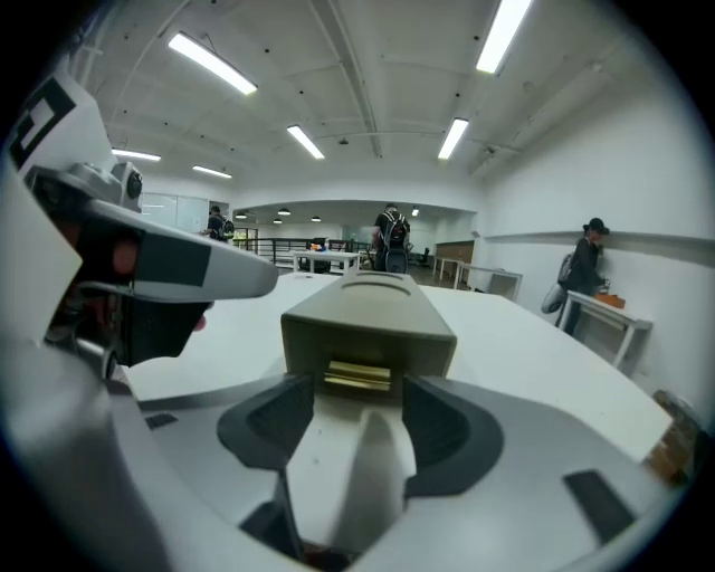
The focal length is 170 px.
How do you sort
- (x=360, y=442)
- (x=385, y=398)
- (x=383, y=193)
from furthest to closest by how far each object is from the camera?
(x=383, y=193), (x=385, y=398), (x=360, y=442)

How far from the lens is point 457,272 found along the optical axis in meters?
3.218

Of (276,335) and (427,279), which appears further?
(427,279)

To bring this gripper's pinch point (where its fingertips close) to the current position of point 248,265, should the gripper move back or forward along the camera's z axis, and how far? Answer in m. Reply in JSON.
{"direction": "back", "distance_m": 0.026}

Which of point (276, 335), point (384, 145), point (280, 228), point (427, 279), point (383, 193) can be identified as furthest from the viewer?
point (280, 228)

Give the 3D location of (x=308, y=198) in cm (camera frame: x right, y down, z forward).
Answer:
(-142.7, -259.3, 432.2)

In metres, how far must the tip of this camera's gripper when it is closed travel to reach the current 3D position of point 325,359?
0.017

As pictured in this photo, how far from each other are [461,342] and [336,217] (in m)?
5.659

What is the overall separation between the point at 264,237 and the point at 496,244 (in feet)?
22.505

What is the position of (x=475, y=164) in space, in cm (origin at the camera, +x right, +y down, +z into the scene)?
(268.7, -290.7, 291.9)

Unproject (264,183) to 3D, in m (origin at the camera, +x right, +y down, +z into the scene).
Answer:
(-2.969, -3.317, 4.347)

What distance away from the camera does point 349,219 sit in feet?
17.066

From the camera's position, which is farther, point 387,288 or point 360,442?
point 387,288

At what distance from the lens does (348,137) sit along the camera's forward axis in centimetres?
305.2

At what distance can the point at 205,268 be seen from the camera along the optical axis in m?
0.063

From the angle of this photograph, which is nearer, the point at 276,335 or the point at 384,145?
the point at 276,335

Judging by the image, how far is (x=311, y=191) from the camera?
4.246 meters

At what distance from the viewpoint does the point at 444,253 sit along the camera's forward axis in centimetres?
560.1

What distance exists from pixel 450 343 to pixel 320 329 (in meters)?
0.082

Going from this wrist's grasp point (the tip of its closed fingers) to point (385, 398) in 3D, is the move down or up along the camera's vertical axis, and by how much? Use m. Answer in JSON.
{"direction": "down", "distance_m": 0.030}

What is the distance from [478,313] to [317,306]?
369 millimetres

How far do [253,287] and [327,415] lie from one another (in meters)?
0.100

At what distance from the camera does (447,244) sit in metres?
5.401

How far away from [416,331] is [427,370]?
0.036m

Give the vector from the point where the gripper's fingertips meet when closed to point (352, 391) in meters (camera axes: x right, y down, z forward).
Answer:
(0.002, 0.026, 0.013)

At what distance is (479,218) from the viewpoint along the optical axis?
3.498m

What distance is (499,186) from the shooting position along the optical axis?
8.669 ft
